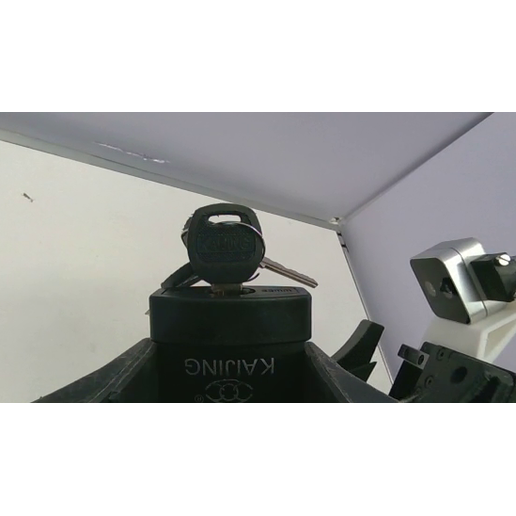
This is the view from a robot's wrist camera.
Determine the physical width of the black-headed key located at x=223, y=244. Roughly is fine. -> Approximately 3 centimeters.
